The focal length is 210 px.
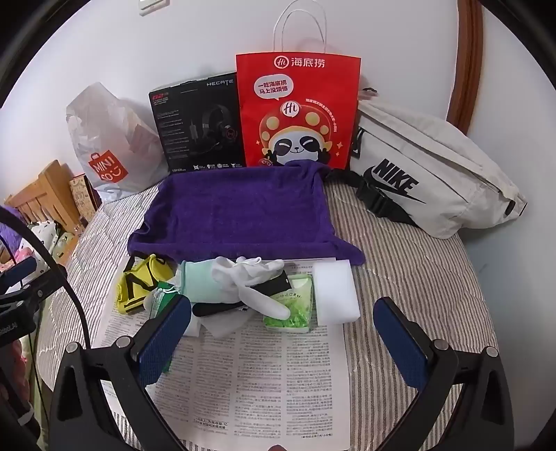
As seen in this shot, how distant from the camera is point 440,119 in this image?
0.26 meters

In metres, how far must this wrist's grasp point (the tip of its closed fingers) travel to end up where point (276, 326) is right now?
0.12

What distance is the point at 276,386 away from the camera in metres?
0.20

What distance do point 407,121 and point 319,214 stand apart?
0.24 m

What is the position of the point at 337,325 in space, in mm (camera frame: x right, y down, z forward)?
(70, 114, 249)

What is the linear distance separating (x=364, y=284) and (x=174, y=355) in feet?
0.91

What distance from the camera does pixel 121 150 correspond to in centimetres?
34.2

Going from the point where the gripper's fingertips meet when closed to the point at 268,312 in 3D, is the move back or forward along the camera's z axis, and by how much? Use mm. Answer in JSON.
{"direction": "forward", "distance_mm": 99}

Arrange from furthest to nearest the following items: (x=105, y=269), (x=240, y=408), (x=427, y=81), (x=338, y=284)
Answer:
(x=427, y=81) > (x=105, y=269) > (x=338, y=284) > (x=240, y=408)

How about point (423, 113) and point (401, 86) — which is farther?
point (401, 86)

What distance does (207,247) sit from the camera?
0.30m

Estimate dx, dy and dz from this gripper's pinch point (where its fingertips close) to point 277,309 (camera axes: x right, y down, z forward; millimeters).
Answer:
(-7, 47, 99)

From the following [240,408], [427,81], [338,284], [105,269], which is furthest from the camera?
[427,81]

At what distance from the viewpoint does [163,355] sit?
70 millimetres

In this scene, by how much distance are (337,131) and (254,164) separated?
0.640ft

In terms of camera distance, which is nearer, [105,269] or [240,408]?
[240,408]

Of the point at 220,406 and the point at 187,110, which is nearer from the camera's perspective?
the point at 220,406

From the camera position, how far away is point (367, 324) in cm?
24.7

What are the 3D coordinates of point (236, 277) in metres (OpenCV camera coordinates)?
(-0.054, 0.048, 0.241)

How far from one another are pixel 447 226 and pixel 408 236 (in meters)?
0.09

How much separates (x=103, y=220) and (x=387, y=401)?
0.66 m

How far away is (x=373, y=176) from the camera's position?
38.8cm

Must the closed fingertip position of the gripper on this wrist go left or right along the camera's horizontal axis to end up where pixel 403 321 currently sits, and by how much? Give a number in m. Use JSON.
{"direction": "right", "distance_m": 0.049}

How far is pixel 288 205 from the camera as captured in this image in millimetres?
392

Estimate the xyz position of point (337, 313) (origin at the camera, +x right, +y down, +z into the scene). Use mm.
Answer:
(65, 92, 237)

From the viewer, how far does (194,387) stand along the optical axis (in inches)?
7.55

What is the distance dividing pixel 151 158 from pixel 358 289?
1.723ft
